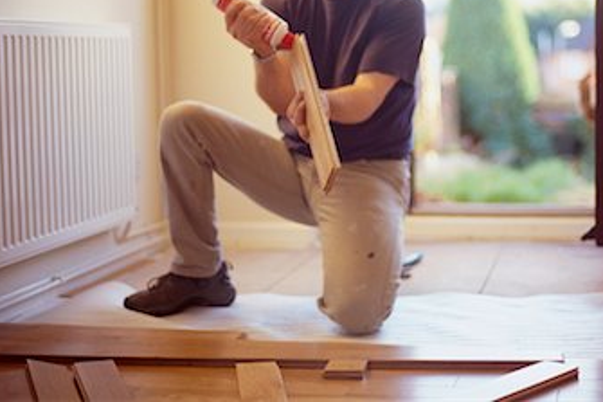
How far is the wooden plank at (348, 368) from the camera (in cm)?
234.0
